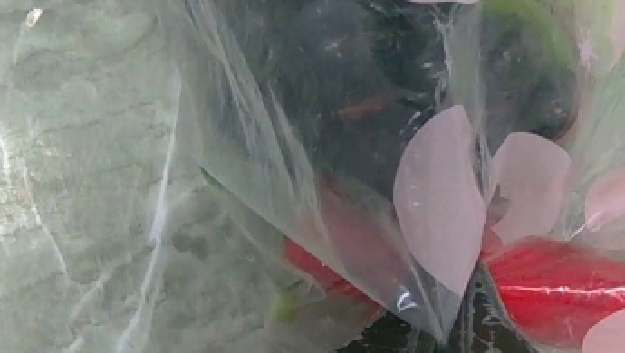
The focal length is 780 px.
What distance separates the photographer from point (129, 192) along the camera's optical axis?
0.642 ft

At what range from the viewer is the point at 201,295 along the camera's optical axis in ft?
0.649

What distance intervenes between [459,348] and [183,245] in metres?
0.114

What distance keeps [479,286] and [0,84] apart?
123mm

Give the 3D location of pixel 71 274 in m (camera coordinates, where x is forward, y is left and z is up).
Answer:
(0.191, 0.052, -0.022)

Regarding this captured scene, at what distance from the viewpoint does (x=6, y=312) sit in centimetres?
18.7

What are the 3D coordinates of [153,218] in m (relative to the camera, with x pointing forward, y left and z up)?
(0.196, 0.036, -0.010)

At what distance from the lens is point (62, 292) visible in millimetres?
190

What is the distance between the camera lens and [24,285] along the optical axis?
18.9 cm

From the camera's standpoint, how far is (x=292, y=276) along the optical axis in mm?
204

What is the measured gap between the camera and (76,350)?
0.190 metres

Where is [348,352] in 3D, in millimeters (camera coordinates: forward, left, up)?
(96, -5, -21)

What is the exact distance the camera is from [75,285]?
19.1cm

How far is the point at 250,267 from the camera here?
0.201m

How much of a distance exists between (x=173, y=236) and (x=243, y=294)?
2.2 centimetres
